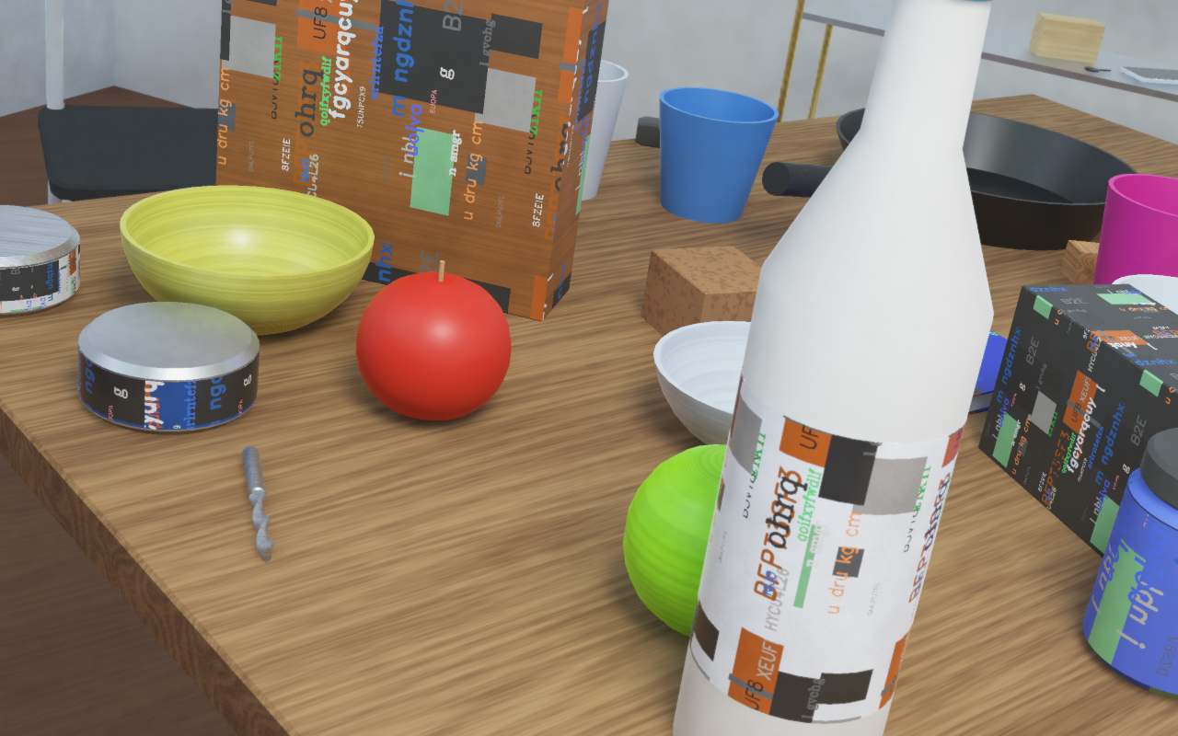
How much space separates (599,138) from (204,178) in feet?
5.001

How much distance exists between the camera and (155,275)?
800mm

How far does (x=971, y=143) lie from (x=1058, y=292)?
55.4 cm

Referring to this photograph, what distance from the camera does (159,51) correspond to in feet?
14.119

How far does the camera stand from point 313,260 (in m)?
0.901

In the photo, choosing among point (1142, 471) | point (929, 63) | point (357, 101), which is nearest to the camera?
point (929, 63)

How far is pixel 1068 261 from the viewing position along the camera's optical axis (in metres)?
1.107

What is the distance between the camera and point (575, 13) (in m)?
0.836

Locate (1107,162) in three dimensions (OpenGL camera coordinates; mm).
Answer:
(420, 166, -1256)

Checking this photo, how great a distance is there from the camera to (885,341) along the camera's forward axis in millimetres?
472

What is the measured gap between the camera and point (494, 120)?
0.872m

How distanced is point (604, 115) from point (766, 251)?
0.149m

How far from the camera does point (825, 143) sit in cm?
134.1

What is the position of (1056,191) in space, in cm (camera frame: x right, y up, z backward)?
(38.7, 14.6, -128.2)

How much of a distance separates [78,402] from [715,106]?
1.844ft

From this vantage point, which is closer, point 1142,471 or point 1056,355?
point 1142,471

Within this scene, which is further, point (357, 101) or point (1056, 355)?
point (357, 101)
